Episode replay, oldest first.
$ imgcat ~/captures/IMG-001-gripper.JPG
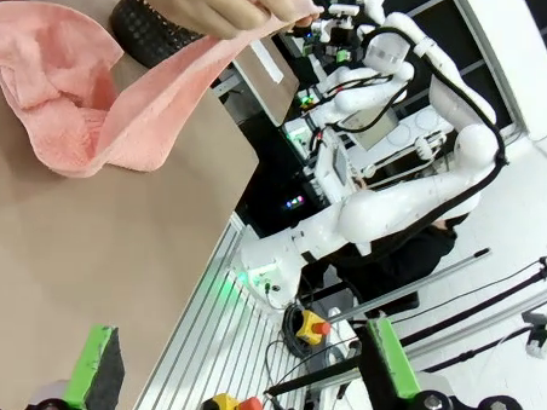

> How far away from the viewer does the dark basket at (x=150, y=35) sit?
Approximately 33.5 inches.
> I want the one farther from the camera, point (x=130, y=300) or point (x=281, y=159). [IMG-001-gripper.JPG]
Farther: point (x=281, y=159)
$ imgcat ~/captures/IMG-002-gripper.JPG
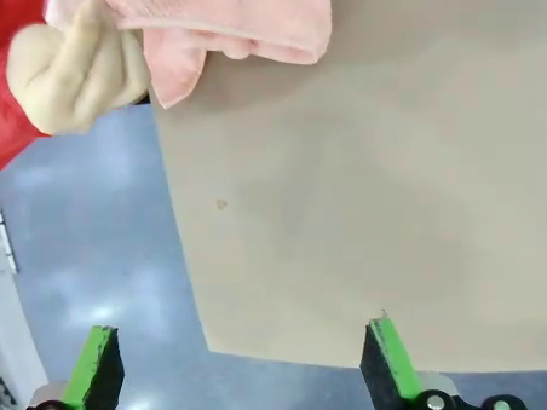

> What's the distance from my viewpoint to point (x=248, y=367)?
I'd say 75.0 inches.
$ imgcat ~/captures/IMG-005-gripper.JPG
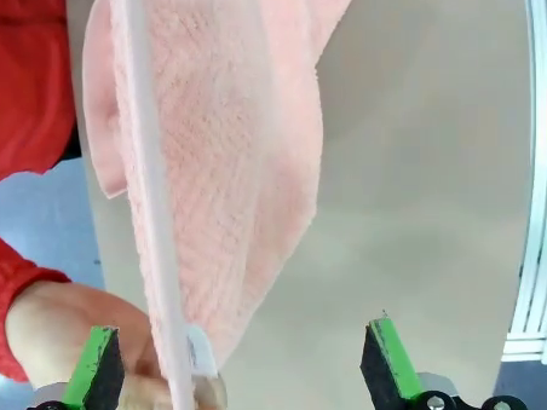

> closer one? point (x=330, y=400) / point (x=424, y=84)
Point (x=424, y=84), by the look of it.
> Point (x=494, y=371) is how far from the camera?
I'd estimate 21.8 inches.
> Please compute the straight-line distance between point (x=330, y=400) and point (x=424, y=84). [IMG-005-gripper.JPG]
18.4 inches or so.
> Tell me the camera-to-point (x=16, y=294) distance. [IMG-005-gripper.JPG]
About 9.7 inches from the camera.
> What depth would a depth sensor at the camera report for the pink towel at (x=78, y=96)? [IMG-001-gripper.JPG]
It's 25.5 inches away.
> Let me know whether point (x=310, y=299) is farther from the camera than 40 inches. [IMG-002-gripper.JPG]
no
